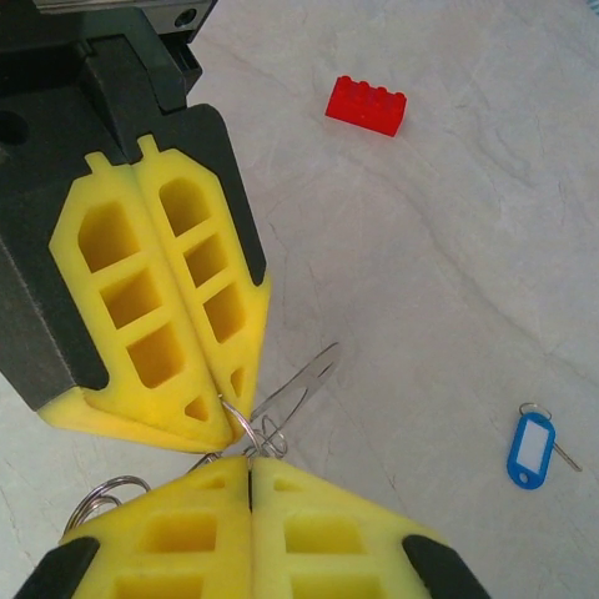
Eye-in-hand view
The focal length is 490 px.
Input: Would pushing the red block near (367, 105) toward the blue key near (529, 449) send it rightward in this image?
Output: yes
Input: Turned a quarter turn counterclockwise, would the red block near (367, 105) sit above the blue key near (529, 449) in the picture?
Output: no
